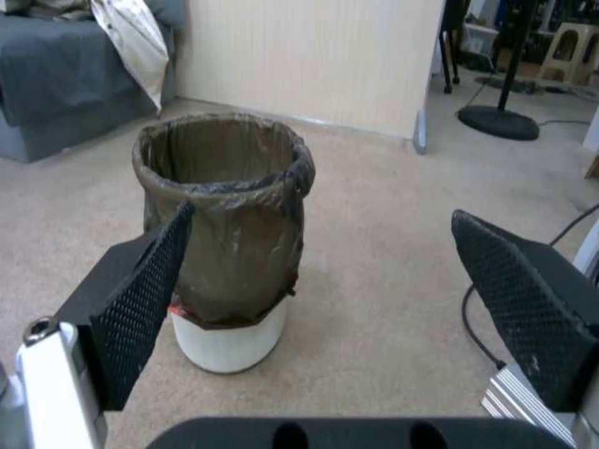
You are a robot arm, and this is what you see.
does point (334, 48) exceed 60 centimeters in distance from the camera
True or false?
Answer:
true
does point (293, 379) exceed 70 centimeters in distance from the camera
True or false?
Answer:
false
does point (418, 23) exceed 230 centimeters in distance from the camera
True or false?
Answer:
false
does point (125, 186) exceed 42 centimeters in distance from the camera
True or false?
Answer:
true
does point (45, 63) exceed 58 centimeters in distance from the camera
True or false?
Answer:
true
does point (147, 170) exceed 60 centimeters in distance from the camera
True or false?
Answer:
false
